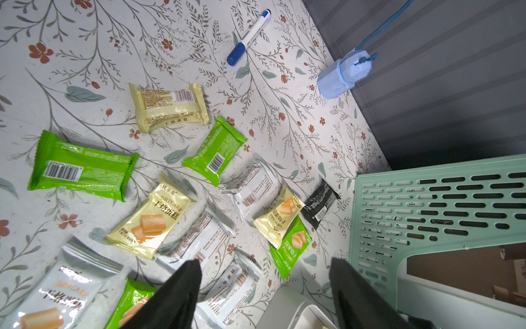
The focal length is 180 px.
(1) What's the sideways correction so the jaws line up with the yellow packet near <141, 232>?
Solution: Left 13.1 centimetres.
(2) how far is the blue-capped marker near <243, 45> away from the gripper tips
Solution: 31.9 centimetres.
(3) How far forward must the end effector still travel before its fingertips come level with the yellow packet near <141, 232>?
Solution: 8.4 centimetres.
